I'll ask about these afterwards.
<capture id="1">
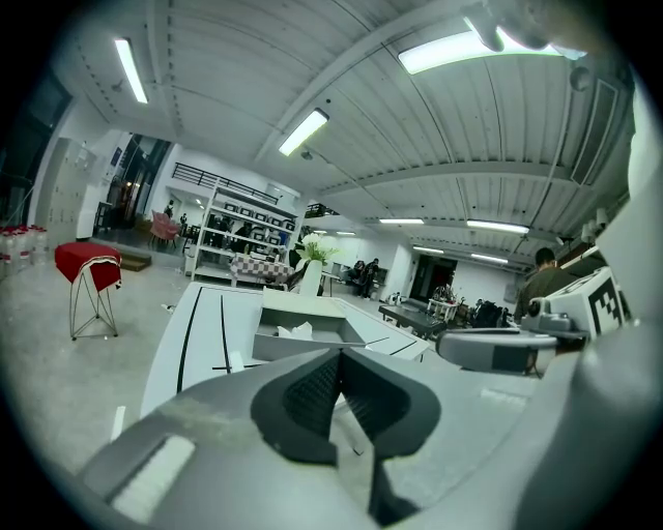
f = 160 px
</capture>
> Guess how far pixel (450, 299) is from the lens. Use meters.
3.75
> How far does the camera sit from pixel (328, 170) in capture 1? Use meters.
2.68
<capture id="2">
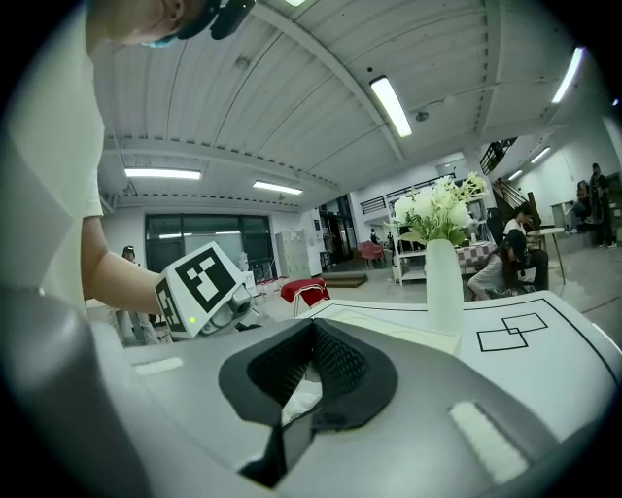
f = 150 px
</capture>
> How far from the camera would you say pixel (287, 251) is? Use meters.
3.96
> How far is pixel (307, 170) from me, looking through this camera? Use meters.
2.80
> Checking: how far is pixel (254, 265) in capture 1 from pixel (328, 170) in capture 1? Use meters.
2.23
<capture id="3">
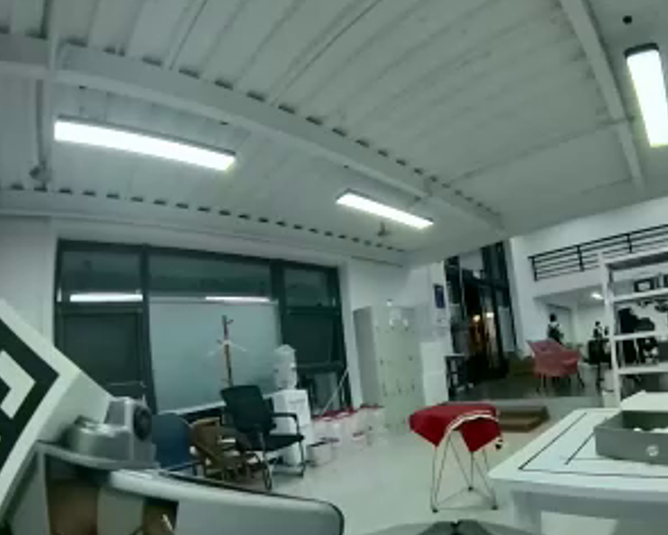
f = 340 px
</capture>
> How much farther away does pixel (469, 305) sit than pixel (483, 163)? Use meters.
1.55
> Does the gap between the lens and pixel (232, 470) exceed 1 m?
Yes
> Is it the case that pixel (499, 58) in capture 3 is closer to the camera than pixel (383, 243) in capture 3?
Yes
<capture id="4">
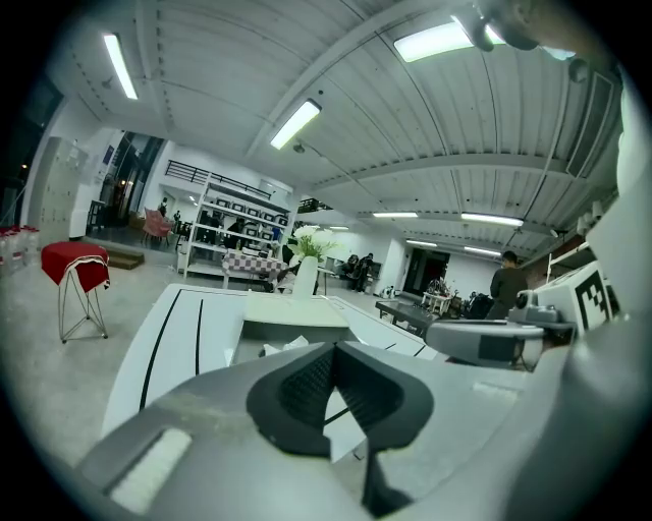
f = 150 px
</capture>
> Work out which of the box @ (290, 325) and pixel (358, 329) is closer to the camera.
box @ (290, 325)
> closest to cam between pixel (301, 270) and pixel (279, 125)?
pixel (301, 270)
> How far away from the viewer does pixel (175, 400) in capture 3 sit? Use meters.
3.37
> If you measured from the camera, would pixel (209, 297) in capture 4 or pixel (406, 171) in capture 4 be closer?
pixel (209, 297) in capture 4
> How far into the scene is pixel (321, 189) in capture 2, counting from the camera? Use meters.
3.69
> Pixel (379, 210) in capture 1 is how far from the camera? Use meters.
3.71
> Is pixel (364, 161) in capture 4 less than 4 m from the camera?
Yes
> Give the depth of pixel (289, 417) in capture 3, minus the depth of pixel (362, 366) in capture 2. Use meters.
3.14
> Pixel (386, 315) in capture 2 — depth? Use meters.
0.37
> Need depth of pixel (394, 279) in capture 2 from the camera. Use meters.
2.95
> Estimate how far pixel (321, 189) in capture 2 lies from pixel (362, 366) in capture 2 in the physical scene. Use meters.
3.95
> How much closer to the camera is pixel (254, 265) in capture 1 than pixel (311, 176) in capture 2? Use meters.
1.24
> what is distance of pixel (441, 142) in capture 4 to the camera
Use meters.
1.31
